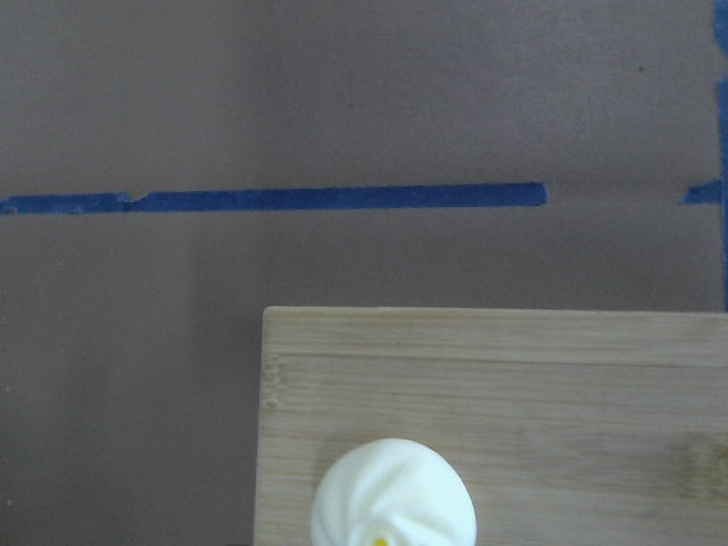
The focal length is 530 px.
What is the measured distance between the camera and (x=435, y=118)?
23.4 cm

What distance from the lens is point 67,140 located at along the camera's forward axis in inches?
10.53

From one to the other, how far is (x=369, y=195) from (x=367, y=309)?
54 mm

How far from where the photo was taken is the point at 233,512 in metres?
0.233

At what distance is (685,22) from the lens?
0.218m

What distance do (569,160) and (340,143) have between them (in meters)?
0.100

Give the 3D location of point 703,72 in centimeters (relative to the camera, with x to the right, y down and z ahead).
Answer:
(13.9, -8.2, 21.5)

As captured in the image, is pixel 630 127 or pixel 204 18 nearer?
pixel 630 127

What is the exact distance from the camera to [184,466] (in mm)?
240

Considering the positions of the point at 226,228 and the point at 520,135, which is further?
the point at 226,228

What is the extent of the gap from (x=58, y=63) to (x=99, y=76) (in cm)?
2.7

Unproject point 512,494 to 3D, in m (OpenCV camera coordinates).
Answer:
(0.055, 0.084, 0.198)

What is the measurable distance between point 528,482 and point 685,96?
16.8cm

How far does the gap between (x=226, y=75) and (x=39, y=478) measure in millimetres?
214

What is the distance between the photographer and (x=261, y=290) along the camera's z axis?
0.241m

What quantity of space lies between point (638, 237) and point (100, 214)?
0.810 ft

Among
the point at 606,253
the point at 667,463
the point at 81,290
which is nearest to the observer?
the point at 667,463

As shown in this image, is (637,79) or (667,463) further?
(637,79)

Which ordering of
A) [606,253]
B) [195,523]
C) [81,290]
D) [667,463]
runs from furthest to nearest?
[81,290], [195,523], [606,253], [667,463]

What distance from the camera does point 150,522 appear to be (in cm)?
24.0

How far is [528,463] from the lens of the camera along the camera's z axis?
19.8 cm

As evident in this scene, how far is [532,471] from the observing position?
197 mm

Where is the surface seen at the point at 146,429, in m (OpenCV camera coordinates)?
(-0.102, 0.074, 0.245)
